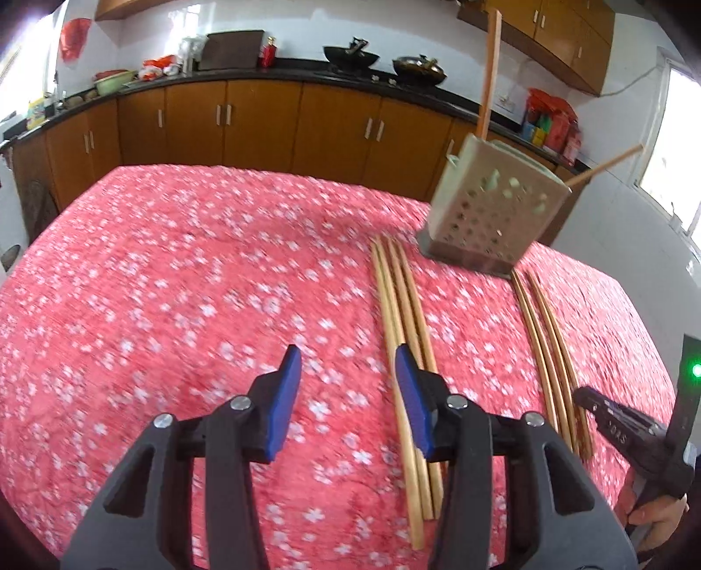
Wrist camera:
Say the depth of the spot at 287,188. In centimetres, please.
32 centimeters
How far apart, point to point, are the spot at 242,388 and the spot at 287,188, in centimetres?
26 centimeters
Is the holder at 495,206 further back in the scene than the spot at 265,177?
Nope
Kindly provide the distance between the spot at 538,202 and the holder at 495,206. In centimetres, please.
5 centimeters
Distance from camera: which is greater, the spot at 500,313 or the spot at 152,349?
The spot at 500,313
